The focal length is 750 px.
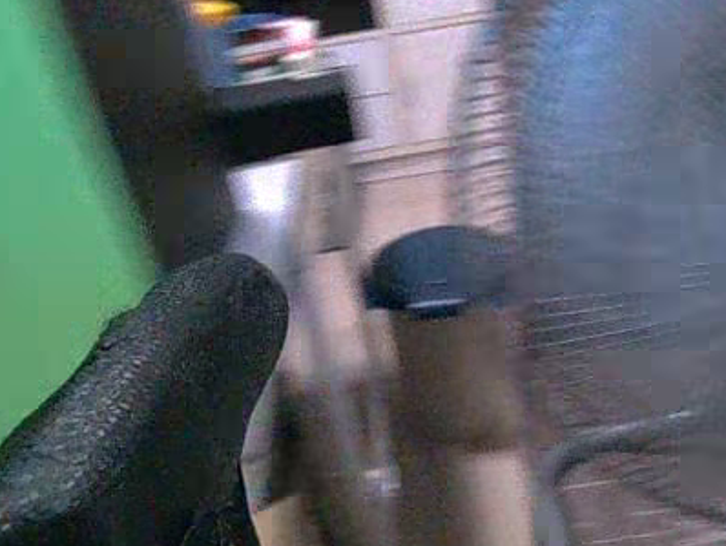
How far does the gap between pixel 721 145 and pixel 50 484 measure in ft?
0.963

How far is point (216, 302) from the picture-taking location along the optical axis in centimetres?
8.7

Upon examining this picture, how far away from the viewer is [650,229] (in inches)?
12.15

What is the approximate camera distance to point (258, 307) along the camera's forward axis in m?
0.099

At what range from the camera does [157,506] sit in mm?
71

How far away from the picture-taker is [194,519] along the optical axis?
7.8cm

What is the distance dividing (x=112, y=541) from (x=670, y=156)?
0.285m

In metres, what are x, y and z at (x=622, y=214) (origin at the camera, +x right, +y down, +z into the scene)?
(0.113, -0.025, 0.311)

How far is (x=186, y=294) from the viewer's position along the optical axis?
8.7cm

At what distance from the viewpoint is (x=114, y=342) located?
0.077 metres

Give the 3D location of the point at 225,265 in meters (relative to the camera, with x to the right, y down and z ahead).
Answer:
(-0.017, -0.001, 0.096)

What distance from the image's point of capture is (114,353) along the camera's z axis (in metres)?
0.076

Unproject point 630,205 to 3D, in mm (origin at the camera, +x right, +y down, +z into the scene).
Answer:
(115, -29, 309)

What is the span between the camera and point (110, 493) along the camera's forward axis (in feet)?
0.212
